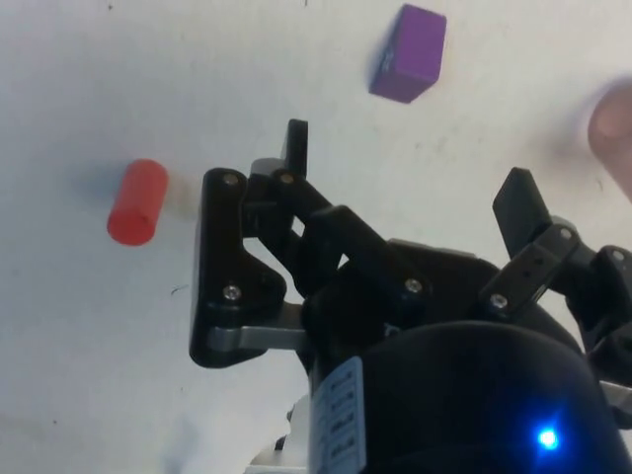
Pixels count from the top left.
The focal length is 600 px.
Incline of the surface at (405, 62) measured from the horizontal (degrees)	44°
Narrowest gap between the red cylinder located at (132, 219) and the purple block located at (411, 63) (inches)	5.7 inches
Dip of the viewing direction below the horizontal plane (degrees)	52°
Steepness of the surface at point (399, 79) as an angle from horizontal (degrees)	45°
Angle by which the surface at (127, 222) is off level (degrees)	7°
